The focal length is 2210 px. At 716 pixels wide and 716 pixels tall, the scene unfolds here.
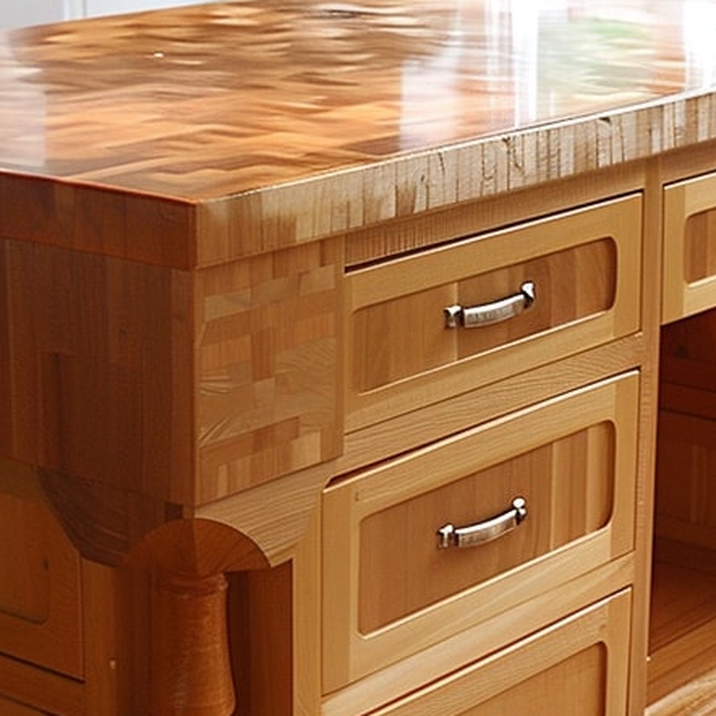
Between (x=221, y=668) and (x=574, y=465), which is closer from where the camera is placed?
(x=221, y=668)

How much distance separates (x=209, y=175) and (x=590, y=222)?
51 cm

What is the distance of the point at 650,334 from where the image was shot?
2245 millimetres

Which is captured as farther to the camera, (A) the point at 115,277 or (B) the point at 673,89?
(B) the point at 673,89

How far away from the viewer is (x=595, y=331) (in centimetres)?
216

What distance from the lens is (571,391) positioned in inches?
84.6

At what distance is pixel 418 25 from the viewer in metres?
2.71

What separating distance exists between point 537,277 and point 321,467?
0.36 metres

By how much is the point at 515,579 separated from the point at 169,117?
56cm

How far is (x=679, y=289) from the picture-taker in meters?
2.27

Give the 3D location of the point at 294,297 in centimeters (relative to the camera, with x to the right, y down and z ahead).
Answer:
(-5, -5, 174)

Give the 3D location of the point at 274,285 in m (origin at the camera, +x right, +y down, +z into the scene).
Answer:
(-0.06, -0.06, 1.71)

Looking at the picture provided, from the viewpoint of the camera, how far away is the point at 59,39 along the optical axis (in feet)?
8.59

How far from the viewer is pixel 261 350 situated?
5.62 ft

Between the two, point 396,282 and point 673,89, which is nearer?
point 396,282

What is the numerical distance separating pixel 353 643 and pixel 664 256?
0.55 meters

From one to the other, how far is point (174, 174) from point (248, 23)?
3.44ft

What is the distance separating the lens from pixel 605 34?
260 centimetres

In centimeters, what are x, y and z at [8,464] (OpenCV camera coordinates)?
(-30, 9, 190)

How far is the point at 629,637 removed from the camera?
7.64 ft

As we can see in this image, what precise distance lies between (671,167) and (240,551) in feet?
2.30
